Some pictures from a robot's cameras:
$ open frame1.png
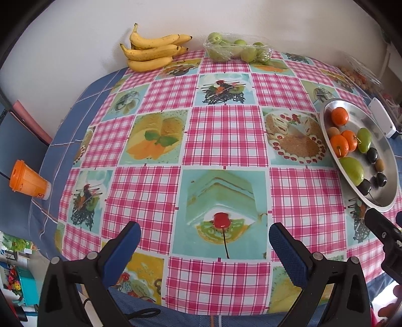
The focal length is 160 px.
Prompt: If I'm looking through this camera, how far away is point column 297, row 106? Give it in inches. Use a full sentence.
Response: Point column 297, row 106 sits 9.3 in from the camera.

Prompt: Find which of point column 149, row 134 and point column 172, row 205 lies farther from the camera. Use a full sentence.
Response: For point column 149, row 134 versus point column 172, row 205, the deeper object is point column 149, row 134.

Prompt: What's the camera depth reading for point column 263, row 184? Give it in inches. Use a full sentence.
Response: The camera is separated from point column 263, row 184 by 7.6 in.

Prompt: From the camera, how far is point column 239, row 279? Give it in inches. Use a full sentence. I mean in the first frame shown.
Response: The scene depth at point column 239, row 279 is 5.8 in.

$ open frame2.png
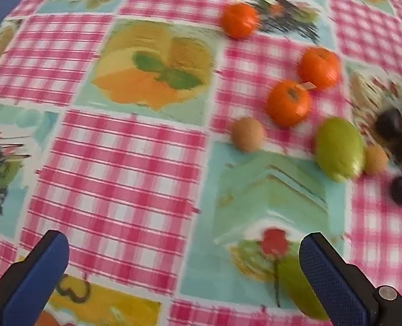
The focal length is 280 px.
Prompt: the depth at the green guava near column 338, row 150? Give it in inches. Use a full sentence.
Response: The green guava near column 338, row 150 sits 7.1 in from the camera.

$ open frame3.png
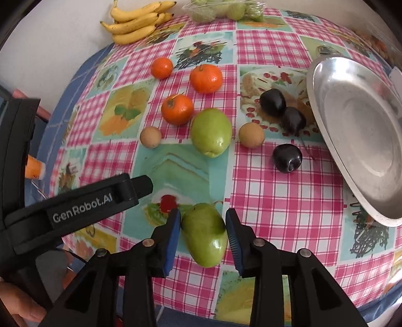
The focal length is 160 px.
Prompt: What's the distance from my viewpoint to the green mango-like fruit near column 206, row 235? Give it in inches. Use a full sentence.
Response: Measured from the camera, the green mango-like fruit near column 206, row 235 is 3.8 in away.

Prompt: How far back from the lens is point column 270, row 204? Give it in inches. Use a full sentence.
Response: The distance from the camera to point column 270, row 204 is 5.2 in.

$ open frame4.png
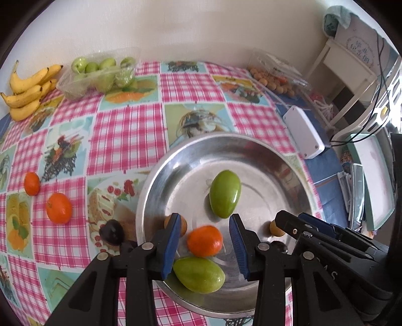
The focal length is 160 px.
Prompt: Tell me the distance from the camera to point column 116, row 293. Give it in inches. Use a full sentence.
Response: The camera sees point column 116, row 293 at a depth of 1.9 in.

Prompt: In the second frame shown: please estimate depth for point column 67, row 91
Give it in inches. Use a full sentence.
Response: Measured from the camera, point column 67, row 91 is 8.9 in away.

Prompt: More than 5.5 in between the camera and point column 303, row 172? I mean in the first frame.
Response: Yes.

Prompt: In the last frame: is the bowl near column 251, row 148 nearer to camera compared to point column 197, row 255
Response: No.

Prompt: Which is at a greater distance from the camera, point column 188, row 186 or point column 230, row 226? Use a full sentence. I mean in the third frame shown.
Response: Comparing point column 230, row 226 and point column 188, row 186, the more distant object is point column 188, row 186.

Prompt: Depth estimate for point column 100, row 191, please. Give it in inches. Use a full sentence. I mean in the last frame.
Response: Point column 100, row 191 appears at a camera distance of 6.6 in.

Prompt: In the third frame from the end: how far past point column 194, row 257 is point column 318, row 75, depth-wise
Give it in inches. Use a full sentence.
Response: The range offset of point column 318, row 75 beyond point column 194, row 257 is 1.2 in.

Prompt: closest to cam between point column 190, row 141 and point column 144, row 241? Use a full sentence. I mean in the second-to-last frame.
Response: Out of point column 190, row 141 and point column 144, row 241, closest to the camera is point column 144, row 241.

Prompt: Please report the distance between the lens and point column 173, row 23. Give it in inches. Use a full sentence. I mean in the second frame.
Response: From where the picture was taken, point column 173, row 23 is about 10.3 in away.

